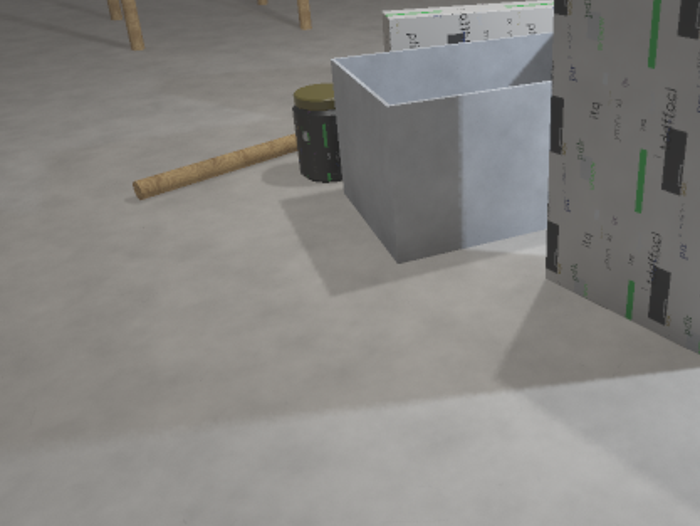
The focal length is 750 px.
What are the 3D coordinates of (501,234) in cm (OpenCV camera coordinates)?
(16.6, -3.1, 79.9)

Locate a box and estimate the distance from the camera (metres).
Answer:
(673, 133), 0.538 metres

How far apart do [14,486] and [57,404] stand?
8.5 centimetres

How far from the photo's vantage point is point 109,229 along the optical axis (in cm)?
91.3

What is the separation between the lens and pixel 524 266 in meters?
0.75

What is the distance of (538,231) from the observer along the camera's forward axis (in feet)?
2.66

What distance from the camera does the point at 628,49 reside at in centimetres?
54.6

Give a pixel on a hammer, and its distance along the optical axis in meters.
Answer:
[214,167], 1.009 meters

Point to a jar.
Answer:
(318,133)

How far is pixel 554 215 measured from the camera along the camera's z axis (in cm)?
68.1

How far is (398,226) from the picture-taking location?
2.486ft

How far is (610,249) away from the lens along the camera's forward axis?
25.06 inches

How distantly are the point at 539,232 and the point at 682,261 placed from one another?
244 millimetres

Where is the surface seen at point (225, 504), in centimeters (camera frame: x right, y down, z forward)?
(-7.8, 15.8, 52.4)

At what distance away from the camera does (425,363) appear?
62.9 cm

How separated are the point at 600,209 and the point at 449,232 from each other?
18.9cm
